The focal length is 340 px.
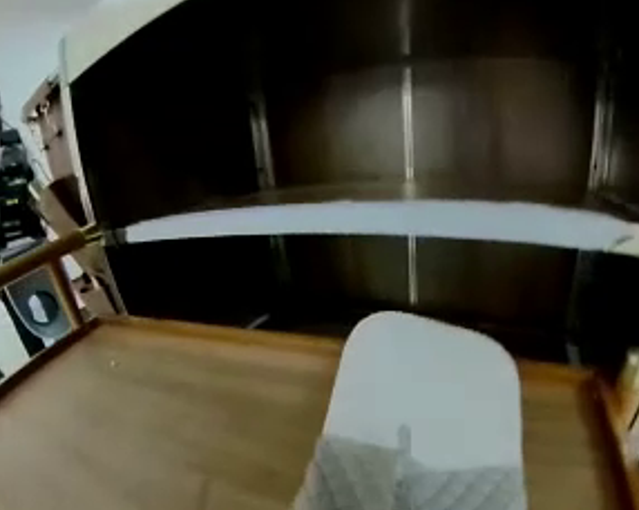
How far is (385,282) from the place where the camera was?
79.9 cm

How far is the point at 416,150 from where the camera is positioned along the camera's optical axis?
2.208 feet

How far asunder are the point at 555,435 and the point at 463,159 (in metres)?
0.562

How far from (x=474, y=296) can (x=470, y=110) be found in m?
0.385

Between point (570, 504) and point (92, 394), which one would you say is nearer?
point (570, 504)

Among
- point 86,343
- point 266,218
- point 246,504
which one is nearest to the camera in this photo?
point 246,504

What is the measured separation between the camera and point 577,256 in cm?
55.1

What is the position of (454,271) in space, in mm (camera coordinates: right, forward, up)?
(293, 705, -28)

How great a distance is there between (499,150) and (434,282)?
0.312 m

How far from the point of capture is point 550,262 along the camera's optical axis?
591 millimetres

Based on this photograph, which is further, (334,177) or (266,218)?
(334,177)

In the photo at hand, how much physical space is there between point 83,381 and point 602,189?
2.691 feet

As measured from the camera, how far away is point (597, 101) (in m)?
0.471

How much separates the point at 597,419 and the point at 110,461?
0.392m

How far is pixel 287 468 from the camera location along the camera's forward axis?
0.657 feet

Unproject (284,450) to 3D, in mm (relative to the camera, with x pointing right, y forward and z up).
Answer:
(-30, 216, -136)

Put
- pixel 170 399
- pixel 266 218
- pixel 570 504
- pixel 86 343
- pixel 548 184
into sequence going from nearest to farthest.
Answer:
pixel 570 504 → pixel 170 399 → pixel 266 218 → pixel 86 343 → pixel 548 184

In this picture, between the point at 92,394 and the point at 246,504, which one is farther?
the point at 92,394

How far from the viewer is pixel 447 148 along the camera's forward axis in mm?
639

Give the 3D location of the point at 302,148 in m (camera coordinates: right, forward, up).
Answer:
(-0.042, 0.810, 0.245)

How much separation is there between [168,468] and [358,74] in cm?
73.6

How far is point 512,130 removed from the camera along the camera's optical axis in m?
0.568

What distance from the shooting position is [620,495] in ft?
0.378
